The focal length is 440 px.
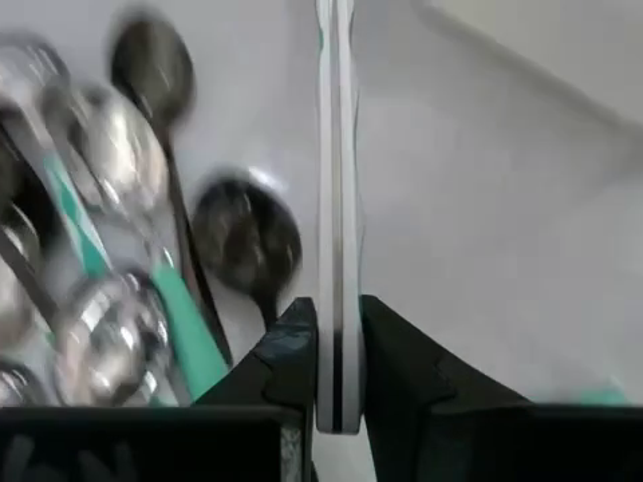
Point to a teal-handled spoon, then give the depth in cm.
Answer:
(336, 159), 9.3 cm

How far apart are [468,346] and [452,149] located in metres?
0.109

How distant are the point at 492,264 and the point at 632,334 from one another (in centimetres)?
7.9

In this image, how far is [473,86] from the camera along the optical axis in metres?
0.274

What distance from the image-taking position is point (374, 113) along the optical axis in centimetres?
24.3

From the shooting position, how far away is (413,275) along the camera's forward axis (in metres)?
0.207

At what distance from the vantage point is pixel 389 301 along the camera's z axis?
0.650ft

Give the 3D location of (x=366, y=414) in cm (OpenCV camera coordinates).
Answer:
(0.8, 3.3, 8.3)

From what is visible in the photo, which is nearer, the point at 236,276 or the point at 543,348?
the point at 236,276

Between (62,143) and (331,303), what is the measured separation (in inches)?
6.03

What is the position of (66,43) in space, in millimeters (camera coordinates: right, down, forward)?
(-128, -99, 207)

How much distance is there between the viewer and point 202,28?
235mm

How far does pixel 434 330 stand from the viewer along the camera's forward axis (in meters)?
0.199

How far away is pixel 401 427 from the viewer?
0.066 metres

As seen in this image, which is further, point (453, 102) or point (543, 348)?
point (453, 102)

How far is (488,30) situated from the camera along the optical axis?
0.894 ft

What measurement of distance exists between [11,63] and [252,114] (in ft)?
0.382

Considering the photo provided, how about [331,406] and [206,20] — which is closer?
[331,406]
